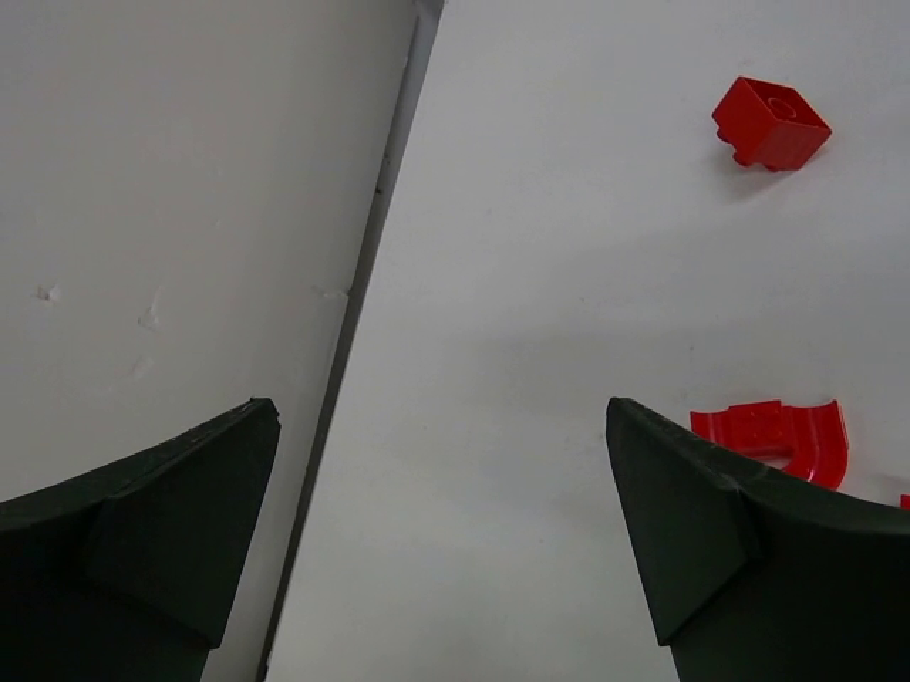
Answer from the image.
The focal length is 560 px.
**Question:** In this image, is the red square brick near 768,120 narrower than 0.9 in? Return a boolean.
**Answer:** false

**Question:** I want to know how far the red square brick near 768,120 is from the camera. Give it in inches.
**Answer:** roughly 8.4 in

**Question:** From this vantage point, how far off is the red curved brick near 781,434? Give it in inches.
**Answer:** roughly 7.6 in

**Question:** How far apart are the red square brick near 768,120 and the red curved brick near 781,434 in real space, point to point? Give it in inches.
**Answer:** roughly 4.7 in

